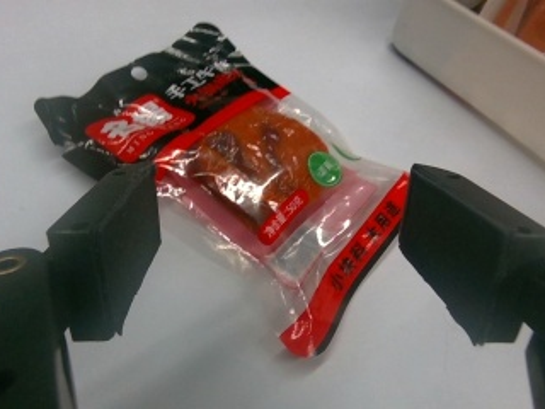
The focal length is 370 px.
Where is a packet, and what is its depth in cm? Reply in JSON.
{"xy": [293, 203], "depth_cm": 15.0}
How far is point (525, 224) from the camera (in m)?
0.074
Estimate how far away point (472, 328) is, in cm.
8.0
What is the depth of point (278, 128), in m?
0.171
